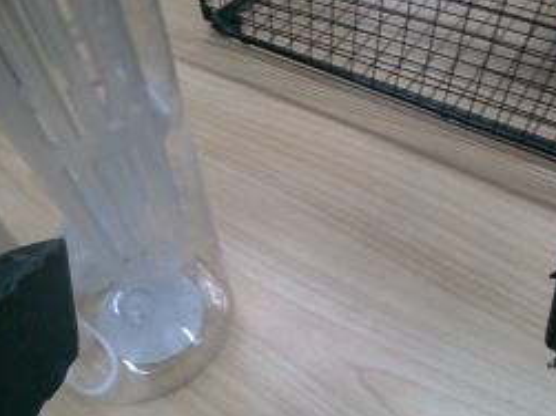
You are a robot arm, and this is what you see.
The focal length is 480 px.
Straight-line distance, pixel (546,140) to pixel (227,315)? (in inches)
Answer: Estimated: 6.4 in.
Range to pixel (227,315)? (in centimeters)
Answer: Depth: 18.3 cm.
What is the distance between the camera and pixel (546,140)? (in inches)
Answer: It's about 8.7 in away.
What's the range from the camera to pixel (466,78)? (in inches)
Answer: The depth is 10.3 in.
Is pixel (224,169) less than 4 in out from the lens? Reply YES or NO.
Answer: NO
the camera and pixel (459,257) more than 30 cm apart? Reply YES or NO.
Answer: NO
